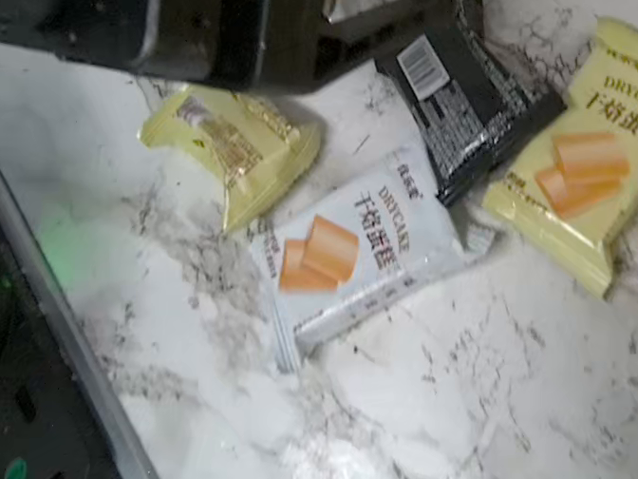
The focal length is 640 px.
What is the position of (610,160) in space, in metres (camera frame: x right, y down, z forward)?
(0.102, -0.026, 0.205)

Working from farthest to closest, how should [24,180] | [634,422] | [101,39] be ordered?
1. [24,180]
2. [634,422]
3. [101,39]

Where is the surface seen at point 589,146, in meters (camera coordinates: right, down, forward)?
(0.096, -0.031, 0.210)

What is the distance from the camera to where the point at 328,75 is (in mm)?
155

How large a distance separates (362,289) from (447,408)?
49 millimetres

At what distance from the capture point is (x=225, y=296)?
0.282 meters

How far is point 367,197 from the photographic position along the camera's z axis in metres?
0.248

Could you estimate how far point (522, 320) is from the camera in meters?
0.221

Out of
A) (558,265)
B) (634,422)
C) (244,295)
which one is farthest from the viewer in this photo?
(244,295)

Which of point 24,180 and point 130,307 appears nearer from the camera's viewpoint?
point 130,307

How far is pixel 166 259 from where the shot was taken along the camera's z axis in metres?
0.302

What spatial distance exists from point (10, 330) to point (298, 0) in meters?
0.226

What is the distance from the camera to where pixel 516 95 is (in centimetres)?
21.6

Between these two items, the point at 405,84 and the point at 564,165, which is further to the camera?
the point at 405,84

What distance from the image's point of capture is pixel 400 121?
0.266m

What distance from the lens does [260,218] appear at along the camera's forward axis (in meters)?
0.285

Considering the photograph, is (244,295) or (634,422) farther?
(244,295)

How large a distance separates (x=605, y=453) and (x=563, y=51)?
0.472 feet

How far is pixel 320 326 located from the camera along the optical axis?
0.794 ft

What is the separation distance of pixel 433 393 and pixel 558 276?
5.9 cm

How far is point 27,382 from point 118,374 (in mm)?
35

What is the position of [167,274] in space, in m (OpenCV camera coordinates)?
(-0.061, 0.012, 0.299)

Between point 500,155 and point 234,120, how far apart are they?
11.4 cm
